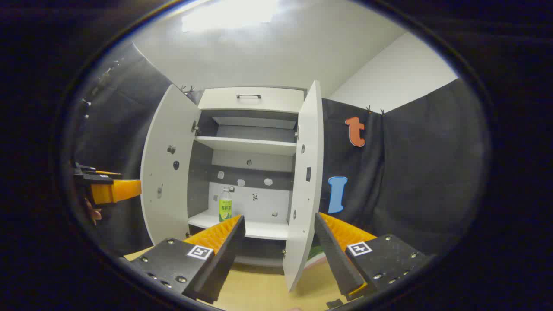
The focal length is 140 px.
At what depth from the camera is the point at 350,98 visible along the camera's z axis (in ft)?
5.504

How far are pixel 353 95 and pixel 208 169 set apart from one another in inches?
82.29

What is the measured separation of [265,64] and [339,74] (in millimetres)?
1210

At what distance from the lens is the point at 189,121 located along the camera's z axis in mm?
472

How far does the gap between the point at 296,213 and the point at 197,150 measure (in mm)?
545

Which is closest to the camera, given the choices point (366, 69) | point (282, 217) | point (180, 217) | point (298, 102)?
point (180, 217)

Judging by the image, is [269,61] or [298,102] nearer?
[298,102]

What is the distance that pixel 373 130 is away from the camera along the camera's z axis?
0.973 m

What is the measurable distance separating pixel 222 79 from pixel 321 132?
250.9 cm

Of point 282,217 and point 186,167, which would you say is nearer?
point 186,167

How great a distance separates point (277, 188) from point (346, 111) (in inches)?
35.81

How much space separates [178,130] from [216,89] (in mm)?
345

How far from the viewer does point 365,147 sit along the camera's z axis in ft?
3.122

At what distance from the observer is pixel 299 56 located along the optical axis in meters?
1.466

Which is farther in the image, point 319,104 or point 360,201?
point 360,201

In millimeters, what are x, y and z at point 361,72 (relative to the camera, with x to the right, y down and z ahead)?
(1274, -1479, 1391)

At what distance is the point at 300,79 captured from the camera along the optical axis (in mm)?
1997

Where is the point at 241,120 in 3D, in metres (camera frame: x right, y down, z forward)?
(-0.199, -0.244, 0.727)

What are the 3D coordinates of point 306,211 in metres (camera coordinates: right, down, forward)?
(0.074, 0.150, 0.317)

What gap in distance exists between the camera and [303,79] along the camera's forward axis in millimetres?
1978

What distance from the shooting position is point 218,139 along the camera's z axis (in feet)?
1.852

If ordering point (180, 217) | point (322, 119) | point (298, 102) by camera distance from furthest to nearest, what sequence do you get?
point (298, 102) → point (180, 217) → point (322, 119)

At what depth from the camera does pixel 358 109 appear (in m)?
1.019
